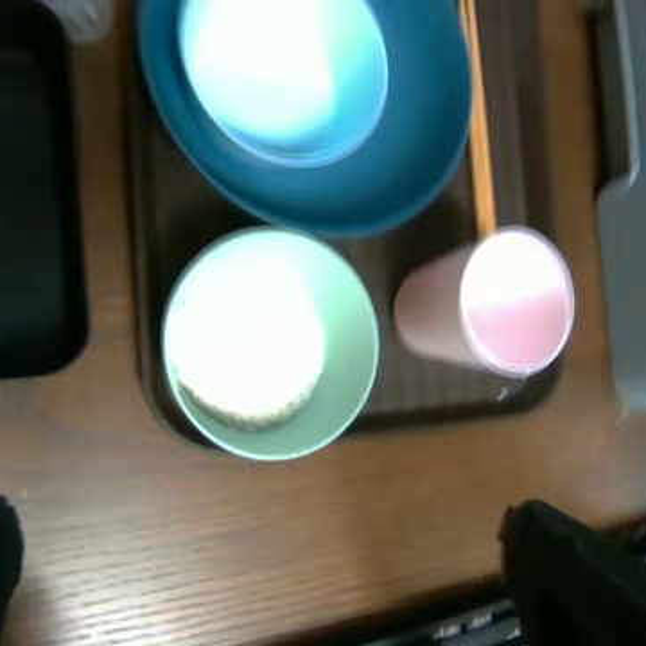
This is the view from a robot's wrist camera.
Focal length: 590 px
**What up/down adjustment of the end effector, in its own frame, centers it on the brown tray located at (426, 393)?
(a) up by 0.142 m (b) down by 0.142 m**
(b) down by 0.142 m

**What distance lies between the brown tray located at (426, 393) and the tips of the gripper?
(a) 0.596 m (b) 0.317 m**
(b) 0.317 m

